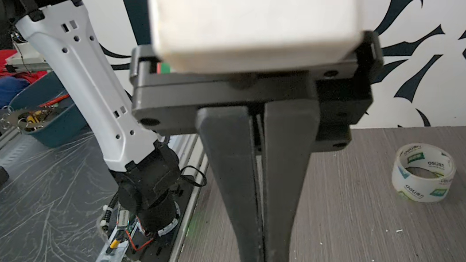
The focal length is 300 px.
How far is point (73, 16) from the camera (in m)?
0.341
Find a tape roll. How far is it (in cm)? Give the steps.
Location: (417, 156)
Opposite edges: (416, 201), (430, 145)
Size in the image = sqrt((430 - 416)**2 + (201 - 145)**2) = 58 px
Actual size ~ 10.0 cm
Depth = focal length * actual size / size in the image = 300 * 10.0 / 58 = 51.7 cm
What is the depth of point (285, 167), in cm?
10.8
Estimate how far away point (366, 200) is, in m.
0.498
